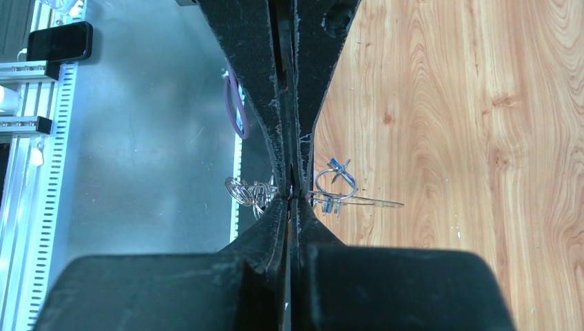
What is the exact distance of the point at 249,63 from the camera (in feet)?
0.276

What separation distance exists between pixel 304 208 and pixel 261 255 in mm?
45

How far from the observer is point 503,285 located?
40.3cm

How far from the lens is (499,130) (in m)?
0.434

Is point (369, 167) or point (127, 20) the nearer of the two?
point (369, 167)

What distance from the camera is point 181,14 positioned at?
0.559 meters

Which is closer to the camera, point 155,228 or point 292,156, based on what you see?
point 292,156

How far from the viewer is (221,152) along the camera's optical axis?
1.642 feet

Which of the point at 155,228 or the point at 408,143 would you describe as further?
the point at 155,228

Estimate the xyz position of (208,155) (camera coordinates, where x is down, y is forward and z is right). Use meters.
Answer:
(-0.014, 0.504, -0.138)

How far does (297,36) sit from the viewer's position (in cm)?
7.9

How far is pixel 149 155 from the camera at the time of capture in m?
0.525

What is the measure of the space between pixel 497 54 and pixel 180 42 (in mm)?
536

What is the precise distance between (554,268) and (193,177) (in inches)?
21.48

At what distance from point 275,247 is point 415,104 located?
0.445m

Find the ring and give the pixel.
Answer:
(335,181)

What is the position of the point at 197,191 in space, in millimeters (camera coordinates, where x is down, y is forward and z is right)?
(46, 498, -155)

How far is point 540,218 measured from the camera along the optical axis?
1.338ft
